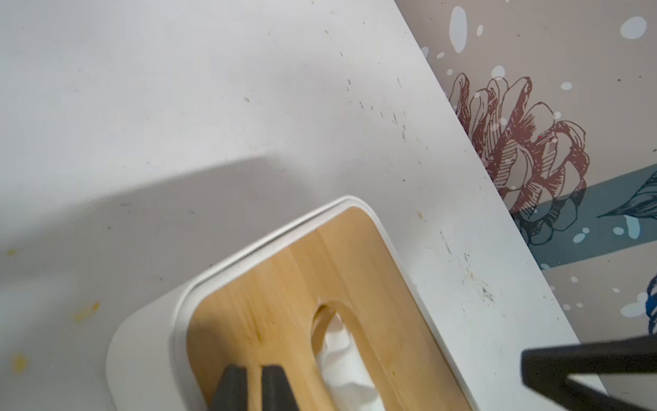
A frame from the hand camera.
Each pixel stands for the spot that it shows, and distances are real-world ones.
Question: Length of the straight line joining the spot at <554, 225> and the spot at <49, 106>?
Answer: 65.4 cm.

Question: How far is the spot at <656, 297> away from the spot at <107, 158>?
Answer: 67.8 cm.

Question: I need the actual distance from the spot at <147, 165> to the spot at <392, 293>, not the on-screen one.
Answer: 13.1 cm.

